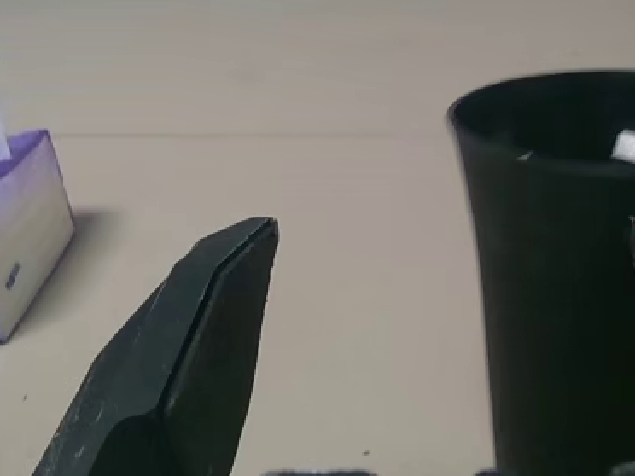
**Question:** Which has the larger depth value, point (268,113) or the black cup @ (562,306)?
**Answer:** Point (268,113).

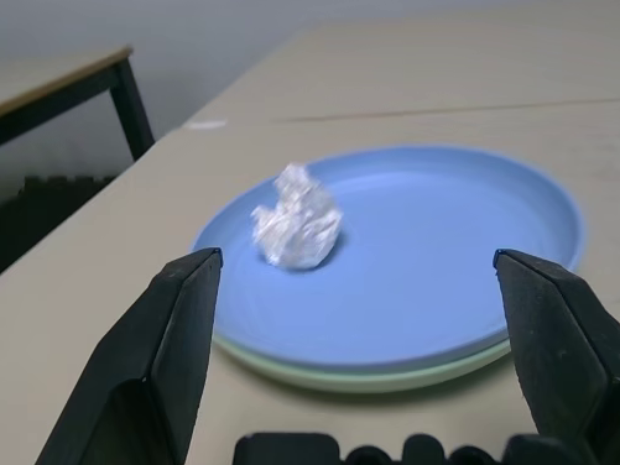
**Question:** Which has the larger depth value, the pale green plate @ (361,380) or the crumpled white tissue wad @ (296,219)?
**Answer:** The crumpled white tissue wad.

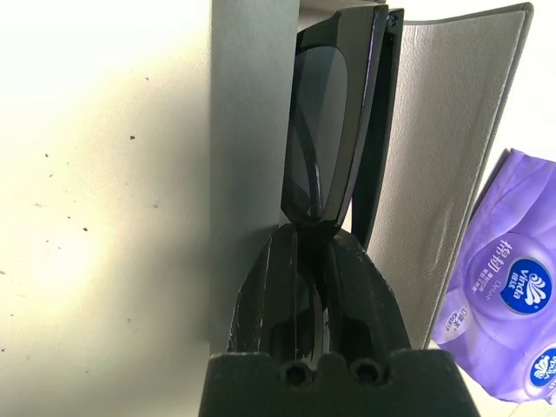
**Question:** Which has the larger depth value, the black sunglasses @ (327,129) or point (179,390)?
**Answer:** Point (179,390).

